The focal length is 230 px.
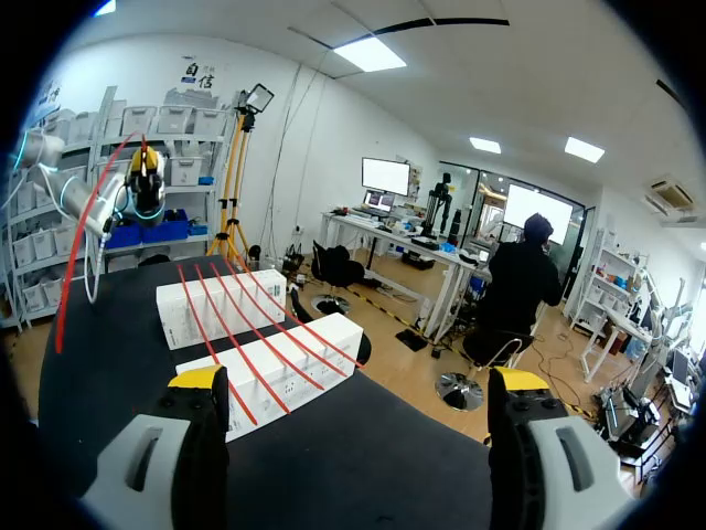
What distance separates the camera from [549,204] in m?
1.340

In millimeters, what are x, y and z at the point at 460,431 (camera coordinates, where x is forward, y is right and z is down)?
(1027, 596, 942)

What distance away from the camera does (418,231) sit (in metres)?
2.095

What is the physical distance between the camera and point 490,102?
199.1cm

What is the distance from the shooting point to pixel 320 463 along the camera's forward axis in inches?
8.82

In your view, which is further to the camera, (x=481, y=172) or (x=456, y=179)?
(x=456, y=179)

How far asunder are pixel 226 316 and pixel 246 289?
6.9 centimetres

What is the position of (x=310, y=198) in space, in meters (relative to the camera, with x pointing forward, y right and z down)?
(3.032, -0.660, -0.986)

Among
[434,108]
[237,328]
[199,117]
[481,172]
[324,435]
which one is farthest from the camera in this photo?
[481,172]

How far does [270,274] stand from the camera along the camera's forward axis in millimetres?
483

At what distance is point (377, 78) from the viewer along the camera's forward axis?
89.54 inches

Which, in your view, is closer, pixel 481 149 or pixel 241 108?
pixel 241 108

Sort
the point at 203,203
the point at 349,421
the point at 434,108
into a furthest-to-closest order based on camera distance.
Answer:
the point at 434,108, the point at 203,203, the point at 349,421

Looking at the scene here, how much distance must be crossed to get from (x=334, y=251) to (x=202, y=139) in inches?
58.27

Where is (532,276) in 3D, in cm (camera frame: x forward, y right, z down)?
(103.5, 96.7, 3.5)

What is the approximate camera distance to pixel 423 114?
126.94 inches

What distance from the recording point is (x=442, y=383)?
4.550ft

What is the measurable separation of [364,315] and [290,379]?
1.894 metres

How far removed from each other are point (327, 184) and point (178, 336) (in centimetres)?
315.8

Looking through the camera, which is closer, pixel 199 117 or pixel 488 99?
pixel 199 117

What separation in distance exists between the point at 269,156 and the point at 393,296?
7.127ft

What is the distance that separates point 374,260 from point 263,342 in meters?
3.619

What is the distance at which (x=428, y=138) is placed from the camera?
4595mm
